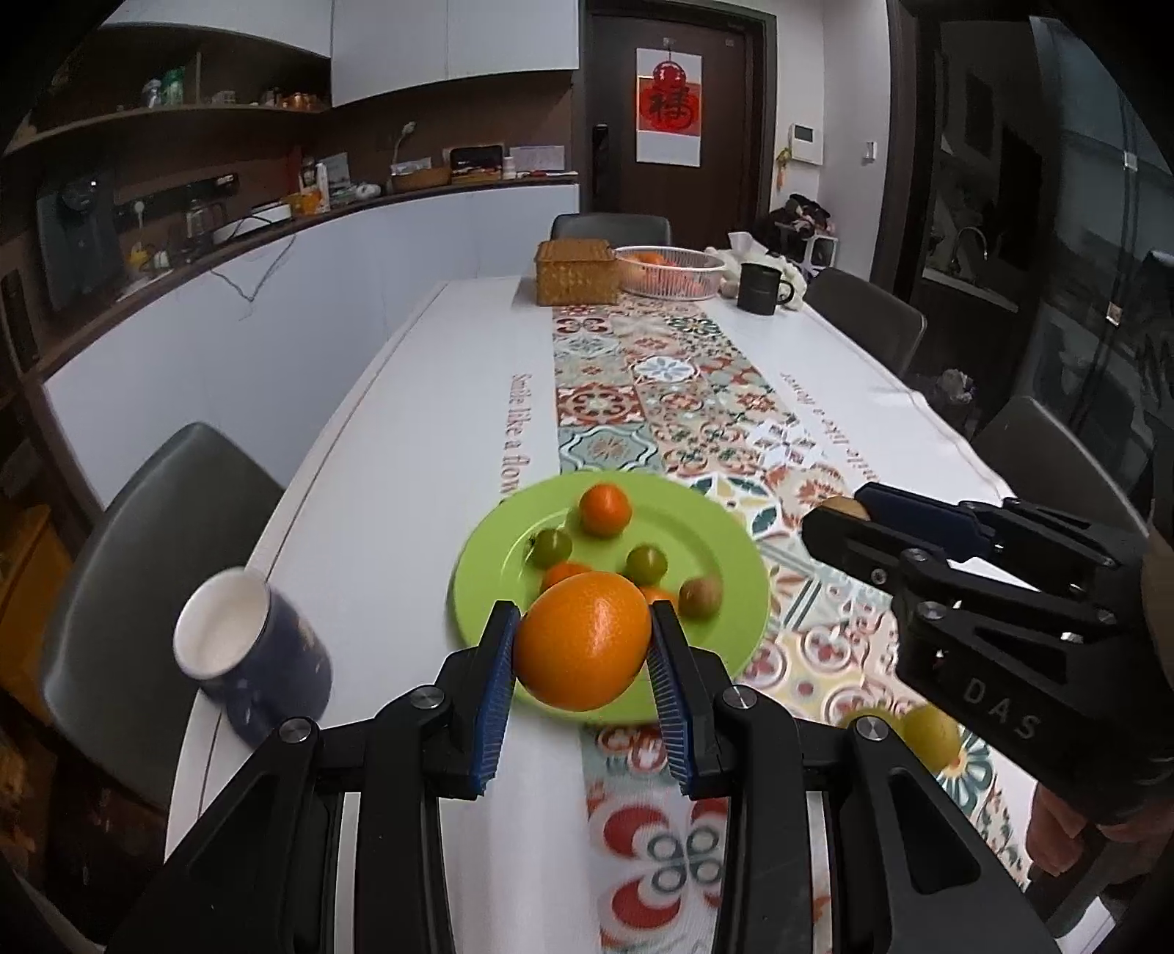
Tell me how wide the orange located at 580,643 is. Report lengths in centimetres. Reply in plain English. It measures about 2.8 centimetres.
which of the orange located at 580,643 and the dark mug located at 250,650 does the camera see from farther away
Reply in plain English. I'd go with the dark mug.
